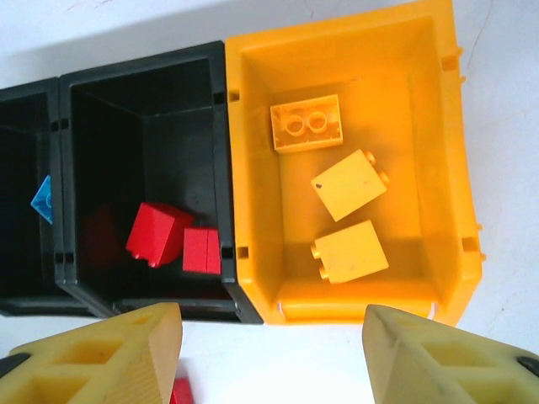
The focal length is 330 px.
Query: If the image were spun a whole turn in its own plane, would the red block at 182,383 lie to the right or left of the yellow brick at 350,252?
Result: Left
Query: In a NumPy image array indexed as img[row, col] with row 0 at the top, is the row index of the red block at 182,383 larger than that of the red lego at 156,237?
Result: Yes
